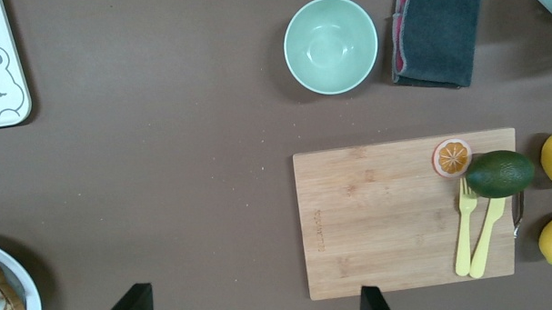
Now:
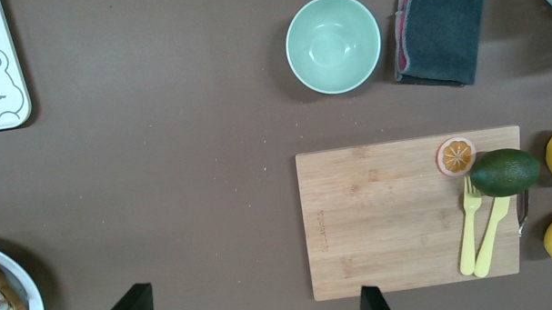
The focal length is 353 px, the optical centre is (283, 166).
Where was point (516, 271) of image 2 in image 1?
[512, 272]
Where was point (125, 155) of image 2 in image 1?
[123, 154]
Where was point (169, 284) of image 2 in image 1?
[166, 282]
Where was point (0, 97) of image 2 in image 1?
[1, 95]
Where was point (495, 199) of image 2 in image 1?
[490, 200]
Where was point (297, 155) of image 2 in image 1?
[295, 155]
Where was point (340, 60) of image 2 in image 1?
[338, 61]
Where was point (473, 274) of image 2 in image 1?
[468, 274]
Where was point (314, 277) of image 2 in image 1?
[310, 277]
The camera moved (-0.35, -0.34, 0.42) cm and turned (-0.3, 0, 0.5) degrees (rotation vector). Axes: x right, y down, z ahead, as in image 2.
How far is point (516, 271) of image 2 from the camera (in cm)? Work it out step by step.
Same point in image 1: (512, 272)
Lens distortion: small
With the camera's turn undone = (512, 272) rotated by (0.3, 0, -0.5) degrees = (513, 268)
Disparity in x = 513 - 516 = -3 px, too small to triangulate
Estimated depth ≈ 55.7 cm
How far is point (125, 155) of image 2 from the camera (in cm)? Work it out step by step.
Same point in image 1: (123, 154)
Lens distortion: small
With the camera's turn undone = (123, 154) rotated by (0.3, 0, -0.5) degrees = (123, 154)
Disparity in x = 123 - 125 = -2 px, too small to triangulate
Estimated depth ≈ 52.4 cm
